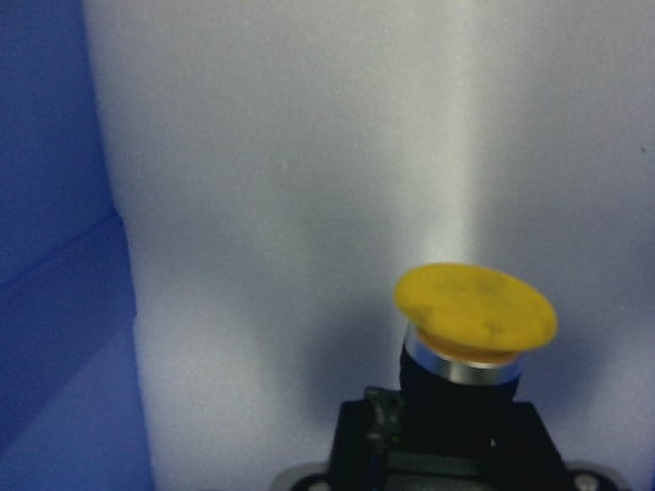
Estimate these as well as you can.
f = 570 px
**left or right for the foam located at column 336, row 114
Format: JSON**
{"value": "left"}

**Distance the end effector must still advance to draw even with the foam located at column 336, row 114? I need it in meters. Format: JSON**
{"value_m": 0.010}

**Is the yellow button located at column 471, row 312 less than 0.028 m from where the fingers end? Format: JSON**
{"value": false}

